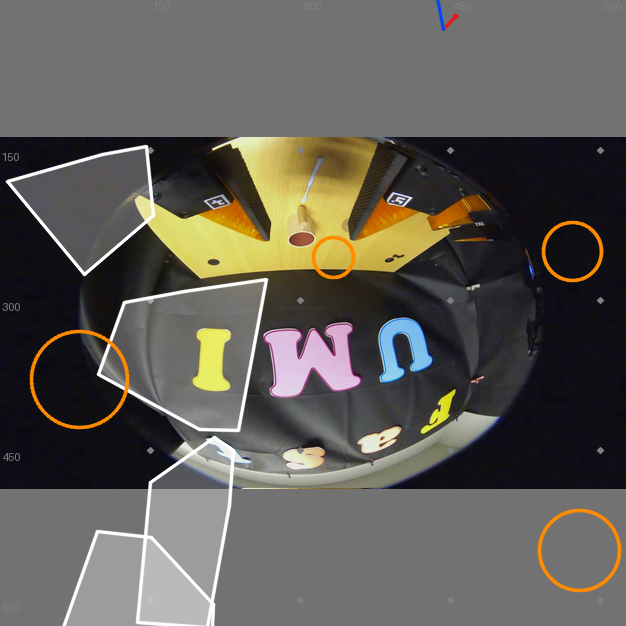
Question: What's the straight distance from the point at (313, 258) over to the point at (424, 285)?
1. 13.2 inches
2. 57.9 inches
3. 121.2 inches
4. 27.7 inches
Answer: 4

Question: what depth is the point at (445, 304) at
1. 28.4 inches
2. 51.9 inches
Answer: 1

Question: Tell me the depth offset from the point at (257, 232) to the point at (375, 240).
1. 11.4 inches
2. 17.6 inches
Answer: 2

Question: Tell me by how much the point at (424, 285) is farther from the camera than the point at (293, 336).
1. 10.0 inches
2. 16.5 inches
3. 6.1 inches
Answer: 3

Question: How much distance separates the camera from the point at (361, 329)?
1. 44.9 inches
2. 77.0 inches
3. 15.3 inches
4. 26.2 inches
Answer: 4

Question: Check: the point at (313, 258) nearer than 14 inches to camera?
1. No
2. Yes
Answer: 1

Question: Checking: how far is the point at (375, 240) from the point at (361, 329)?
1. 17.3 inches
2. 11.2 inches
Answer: 1

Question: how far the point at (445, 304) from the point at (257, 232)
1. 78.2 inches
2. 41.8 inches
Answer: 2

